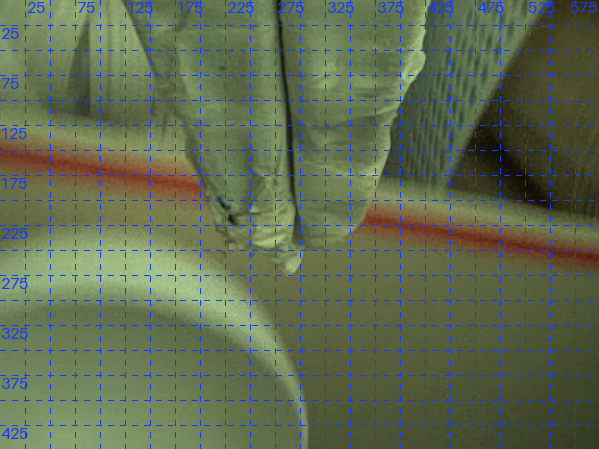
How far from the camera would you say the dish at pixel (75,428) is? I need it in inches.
11.0 inches
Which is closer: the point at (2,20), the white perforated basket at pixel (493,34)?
the point at (2,20)
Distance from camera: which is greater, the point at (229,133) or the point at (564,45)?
the point at (564,45)
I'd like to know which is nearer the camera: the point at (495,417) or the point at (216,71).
the point at (216,71)
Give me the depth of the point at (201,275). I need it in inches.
9.4 inches
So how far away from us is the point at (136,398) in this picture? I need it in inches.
11.1 inches
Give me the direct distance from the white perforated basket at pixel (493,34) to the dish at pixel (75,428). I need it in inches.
14.9 inches
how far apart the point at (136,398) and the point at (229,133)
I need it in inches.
7.8 inches
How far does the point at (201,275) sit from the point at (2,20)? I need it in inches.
10.0 inches
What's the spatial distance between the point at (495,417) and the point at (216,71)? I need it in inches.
10.9 inches
